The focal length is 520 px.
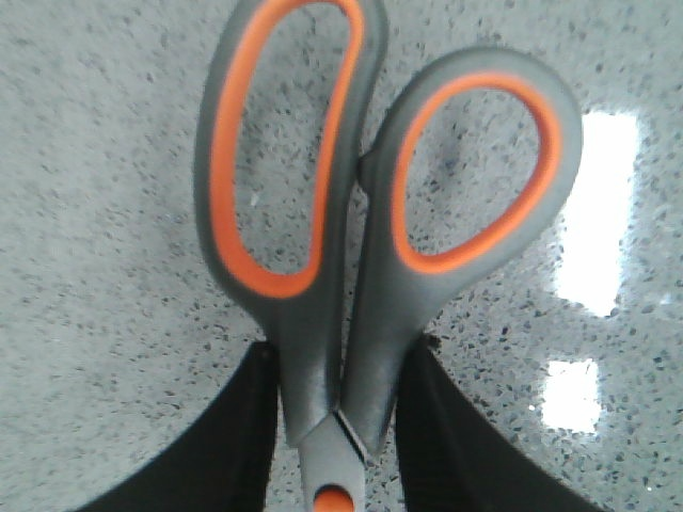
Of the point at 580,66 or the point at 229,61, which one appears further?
the point at 580,66

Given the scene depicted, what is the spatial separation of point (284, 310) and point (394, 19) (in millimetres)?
122

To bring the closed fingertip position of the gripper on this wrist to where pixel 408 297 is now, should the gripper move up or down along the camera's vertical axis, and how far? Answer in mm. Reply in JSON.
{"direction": "up", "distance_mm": 20}

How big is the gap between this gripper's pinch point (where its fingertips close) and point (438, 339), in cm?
8.3

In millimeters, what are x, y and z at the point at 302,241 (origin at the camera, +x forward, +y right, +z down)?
(200, -15, 3)

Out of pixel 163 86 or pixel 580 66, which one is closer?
pixel 580 66

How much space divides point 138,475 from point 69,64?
198 mm

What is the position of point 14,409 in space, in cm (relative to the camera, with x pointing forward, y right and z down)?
(23.3, -14.4, 7.7)

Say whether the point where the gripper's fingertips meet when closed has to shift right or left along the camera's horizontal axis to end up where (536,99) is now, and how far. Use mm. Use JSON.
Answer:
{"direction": "right", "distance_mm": 40}

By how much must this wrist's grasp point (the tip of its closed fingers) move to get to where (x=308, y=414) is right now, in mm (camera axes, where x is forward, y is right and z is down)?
(4, -7, 8)

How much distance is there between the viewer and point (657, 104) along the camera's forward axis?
173 millimetres

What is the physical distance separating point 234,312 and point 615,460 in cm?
14.7

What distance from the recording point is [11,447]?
0.772ft

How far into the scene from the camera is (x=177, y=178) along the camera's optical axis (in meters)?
0.209

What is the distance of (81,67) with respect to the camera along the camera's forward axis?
214 millimetres

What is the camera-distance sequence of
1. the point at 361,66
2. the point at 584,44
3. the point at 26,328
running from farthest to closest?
the point at 26,328 → the point at 584,44 → the point at 361,66

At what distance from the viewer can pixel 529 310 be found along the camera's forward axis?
0.185 m

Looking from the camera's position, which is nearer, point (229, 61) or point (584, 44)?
point (229, 61)

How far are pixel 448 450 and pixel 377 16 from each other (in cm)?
8.1

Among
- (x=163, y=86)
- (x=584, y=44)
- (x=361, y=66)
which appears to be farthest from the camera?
(x=163, y=86)

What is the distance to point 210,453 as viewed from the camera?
73mm

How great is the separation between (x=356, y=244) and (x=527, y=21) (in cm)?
9.5

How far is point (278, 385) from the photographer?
0.096 m

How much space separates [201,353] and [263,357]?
0.119 meters

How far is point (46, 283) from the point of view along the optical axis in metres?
0.225

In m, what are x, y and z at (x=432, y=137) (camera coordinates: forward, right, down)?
(0.188, 0.032, -0.035)

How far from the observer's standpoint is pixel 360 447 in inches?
4.77
